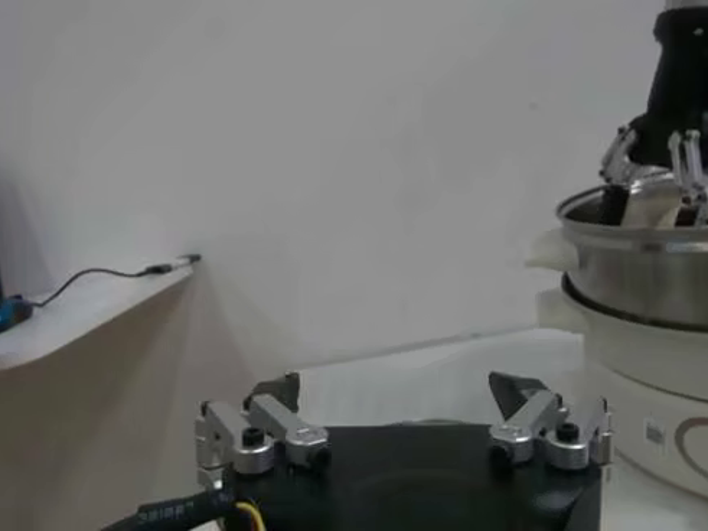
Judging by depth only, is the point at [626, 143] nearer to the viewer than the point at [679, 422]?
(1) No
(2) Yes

(1)

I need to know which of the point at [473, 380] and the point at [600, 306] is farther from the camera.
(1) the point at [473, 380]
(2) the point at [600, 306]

(1)

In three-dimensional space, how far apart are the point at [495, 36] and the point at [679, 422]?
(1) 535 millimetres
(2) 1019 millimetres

(1)

